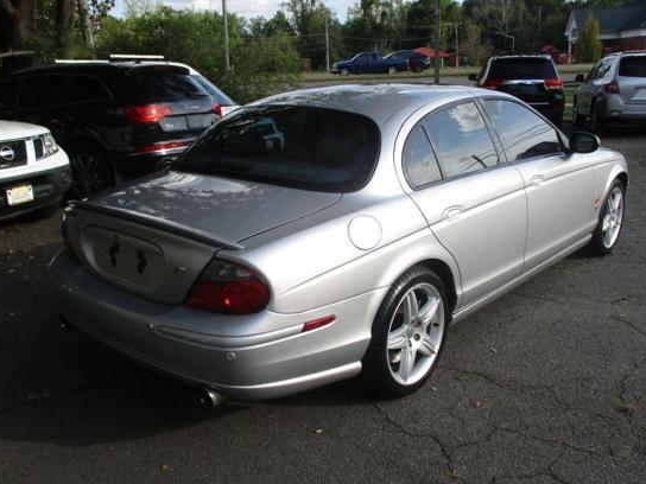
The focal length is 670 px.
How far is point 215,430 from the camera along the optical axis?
3.13m

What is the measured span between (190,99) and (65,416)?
4.96 metres

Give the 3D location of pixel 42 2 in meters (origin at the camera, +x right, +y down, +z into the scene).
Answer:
(-6.36, -5.42, 15.09)

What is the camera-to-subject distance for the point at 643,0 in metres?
69.0

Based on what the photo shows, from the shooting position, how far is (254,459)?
114 inches

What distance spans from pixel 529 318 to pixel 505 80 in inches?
399

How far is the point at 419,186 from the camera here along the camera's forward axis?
3488mm

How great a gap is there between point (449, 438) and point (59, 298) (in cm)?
203

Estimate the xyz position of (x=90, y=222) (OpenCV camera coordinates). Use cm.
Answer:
(-115, -10, 331)

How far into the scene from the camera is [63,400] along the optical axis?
3.38 m

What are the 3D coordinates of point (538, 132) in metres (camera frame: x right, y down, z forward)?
(1.50, -0.76, 4.72)

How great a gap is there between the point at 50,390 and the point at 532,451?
2.38m

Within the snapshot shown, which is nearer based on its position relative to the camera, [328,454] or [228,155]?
[328,454]

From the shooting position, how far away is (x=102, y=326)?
3140 mm

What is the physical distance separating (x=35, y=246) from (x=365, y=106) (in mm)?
3792

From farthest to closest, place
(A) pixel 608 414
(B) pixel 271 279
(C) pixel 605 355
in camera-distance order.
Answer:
(C) pixel 605 355
(A) pixel 608 414
(B) pixel 271 279

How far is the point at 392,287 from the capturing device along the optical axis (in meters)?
3.15

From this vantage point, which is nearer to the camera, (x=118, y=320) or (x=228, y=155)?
(x=118, y=320)

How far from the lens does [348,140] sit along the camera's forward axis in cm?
352

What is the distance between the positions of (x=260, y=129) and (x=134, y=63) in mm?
4261

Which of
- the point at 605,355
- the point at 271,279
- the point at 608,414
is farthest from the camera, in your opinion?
the point at 605,355

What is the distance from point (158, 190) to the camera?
137 inches
